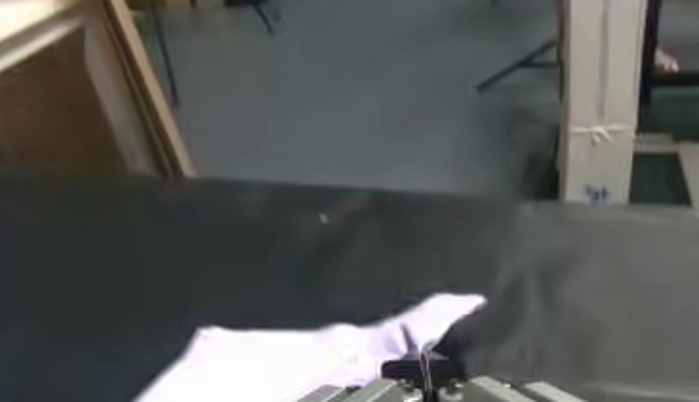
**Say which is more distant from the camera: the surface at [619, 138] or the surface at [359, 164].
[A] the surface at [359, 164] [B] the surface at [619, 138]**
A

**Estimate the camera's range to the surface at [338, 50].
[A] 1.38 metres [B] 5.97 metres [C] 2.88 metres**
C

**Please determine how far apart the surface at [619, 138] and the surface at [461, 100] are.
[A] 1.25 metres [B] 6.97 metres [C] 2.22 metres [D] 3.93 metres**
A

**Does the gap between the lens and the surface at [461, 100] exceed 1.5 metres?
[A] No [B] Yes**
B

